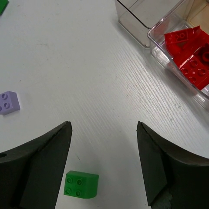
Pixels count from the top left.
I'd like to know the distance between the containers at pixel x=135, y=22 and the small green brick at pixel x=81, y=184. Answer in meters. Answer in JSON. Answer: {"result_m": 0.243}
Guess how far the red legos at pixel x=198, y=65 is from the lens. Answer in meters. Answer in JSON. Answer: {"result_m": 0.233}
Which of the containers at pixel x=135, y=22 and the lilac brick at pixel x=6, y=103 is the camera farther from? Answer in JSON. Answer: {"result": "lilac brick"}
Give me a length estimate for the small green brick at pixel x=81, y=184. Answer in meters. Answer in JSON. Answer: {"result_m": 0.050}
